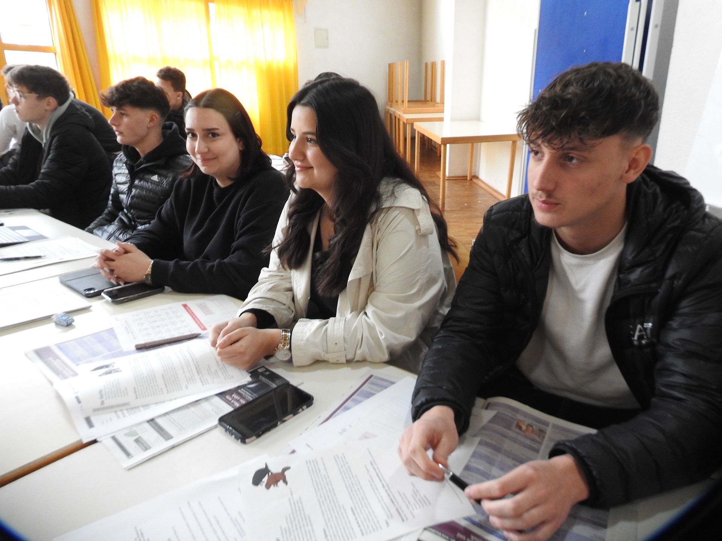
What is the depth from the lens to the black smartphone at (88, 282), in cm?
138.3
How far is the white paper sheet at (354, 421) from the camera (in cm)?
80.0
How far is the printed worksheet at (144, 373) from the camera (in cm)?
89.8
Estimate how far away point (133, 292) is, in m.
1.320
